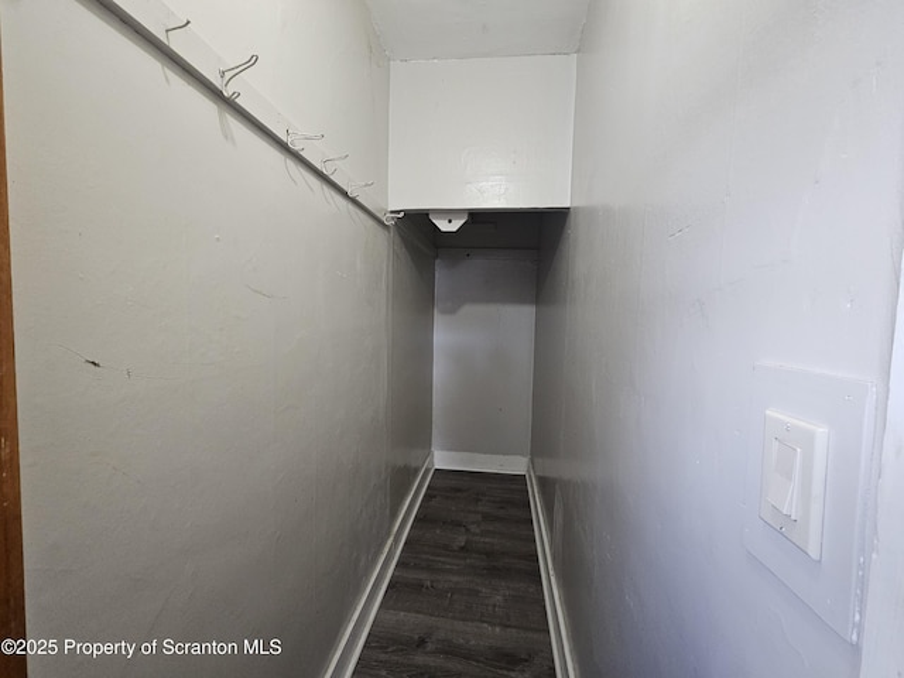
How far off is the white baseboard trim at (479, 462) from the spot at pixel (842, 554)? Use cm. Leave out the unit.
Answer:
284.3
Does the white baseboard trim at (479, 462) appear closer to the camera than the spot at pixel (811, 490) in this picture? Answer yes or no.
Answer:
No
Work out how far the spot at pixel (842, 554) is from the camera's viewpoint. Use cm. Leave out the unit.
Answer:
78.7
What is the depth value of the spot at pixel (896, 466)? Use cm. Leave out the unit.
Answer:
75.4
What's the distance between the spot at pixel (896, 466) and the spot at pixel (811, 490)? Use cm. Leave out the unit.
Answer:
12.6
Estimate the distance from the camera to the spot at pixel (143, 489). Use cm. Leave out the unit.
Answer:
103.2
